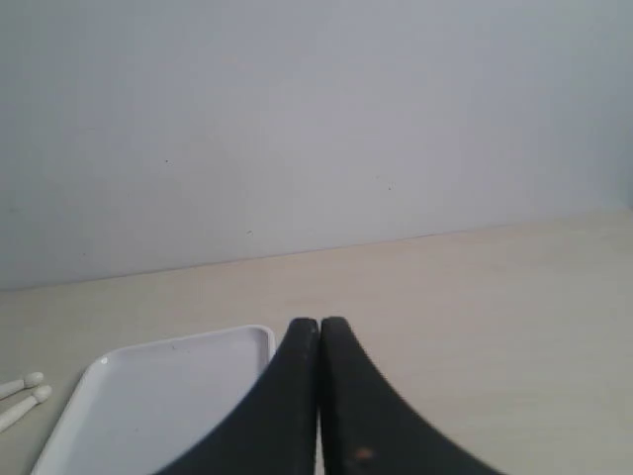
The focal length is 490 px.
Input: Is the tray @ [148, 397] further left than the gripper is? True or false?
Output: true
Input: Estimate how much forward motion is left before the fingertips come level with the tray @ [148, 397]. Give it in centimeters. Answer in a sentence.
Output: Measured along the approach axis, the fingertips are short of the tray @ [148, 397] by 26.8 cm.
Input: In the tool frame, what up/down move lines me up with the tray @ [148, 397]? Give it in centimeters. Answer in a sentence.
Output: The gripper's vertical error to the tray @ [148, 397], expressed in its own frame, is 23.8 cm down.
